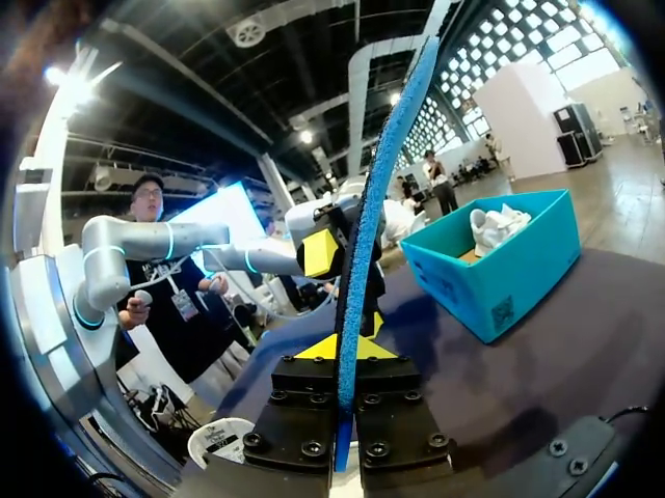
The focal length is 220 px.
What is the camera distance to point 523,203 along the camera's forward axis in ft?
1.23

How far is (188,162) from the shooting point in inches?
173.88

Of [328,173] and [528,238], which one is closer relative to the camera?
[528,238]

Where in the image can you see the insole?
(379, 208)

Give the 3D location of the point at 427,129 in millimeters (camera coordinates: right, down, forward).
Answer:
(2928, -4610, 6652)

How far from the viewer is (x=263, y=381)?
0.49 metres

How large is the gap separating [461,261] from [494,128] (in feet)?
21.00

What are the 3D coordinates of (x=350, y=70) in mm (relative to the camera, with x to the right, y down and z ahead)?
(83, -4655, 4029)

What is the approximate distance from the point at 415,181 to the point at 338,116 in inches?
129.67

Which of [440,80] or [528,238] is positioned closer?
[528,238]

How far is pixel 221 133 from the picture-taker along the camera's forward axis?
4278 millimetres

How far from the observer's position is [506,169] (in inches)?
177.06

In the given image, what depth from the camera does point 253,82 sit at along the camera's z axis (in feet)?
11.39

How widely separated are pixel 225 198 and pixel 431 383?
1.99 meters

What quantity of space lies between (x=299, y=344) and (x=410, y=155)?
7595 mm

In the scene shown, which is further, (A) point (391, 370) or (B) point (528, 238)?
(B) point (528, 238)

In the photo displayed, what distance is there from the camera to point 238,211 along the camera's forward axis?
1.74m

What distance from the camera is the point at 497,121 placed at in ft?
12.80
